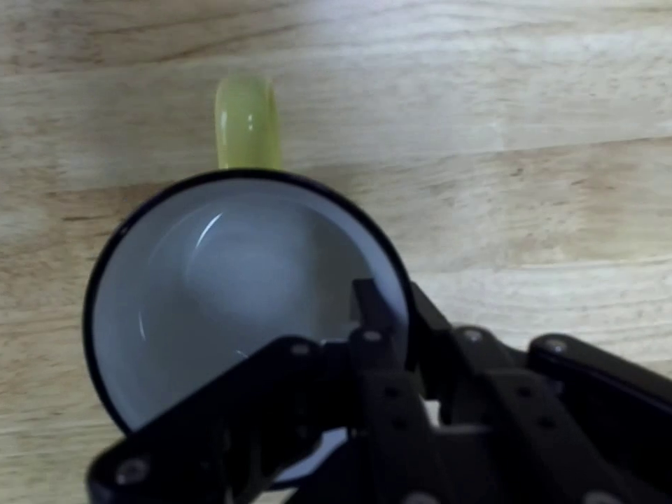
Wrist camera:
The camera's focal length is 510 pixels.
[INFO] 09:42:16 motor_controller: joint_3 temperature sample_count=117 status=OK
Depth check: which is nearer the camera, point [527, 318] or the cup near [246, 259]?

The cup near [246, 259].

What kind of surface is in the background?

A light wooden surface

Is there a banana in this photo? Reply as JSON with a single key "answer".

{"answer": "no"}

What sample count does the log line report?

The log line reports a sample count of 117.

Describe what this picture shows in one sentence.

A black gripper is at the edge of a white-lined mug with a dark rim and a yellow handle, seen from above.

